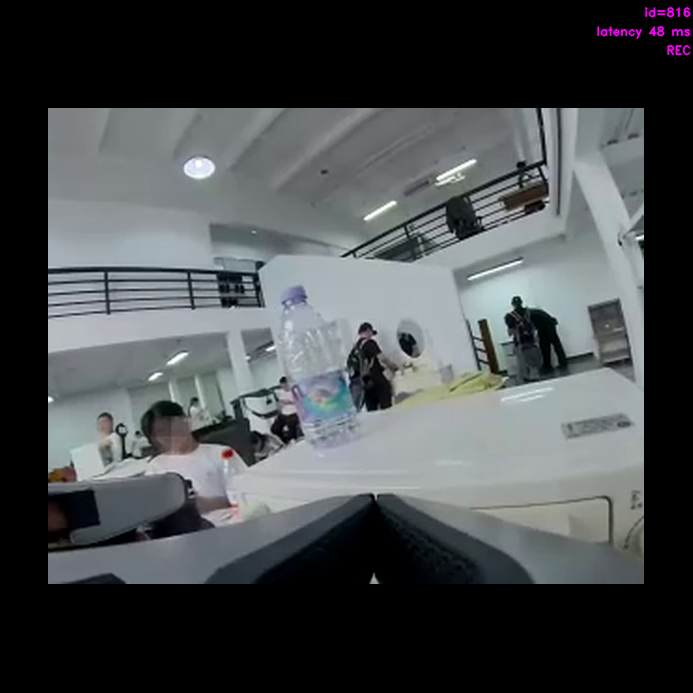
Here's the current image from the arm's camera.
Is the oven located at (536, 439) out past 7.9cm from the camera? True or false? true
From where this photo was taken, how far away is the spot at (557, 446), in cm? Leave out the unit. 15
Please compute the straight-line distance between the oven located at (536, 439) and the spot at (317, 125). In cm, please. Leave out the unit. 593
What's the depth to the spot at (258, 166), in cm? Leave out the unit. 509
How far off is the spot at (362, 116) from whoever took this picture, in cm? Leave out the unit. 418
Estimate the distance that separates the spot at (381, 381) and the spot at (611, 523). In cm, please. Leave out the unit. 370
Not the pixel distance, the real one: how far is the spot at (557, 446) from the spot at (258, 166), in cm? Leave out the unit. 647
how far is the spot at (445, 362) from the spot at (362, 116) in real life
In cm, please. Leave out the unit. 449
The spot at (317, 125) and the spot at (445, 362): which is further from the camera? spot at (317, 125)
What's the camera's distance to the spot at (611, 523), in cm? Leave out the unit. 10
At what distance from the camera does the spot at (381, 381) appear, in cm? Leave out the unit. 376
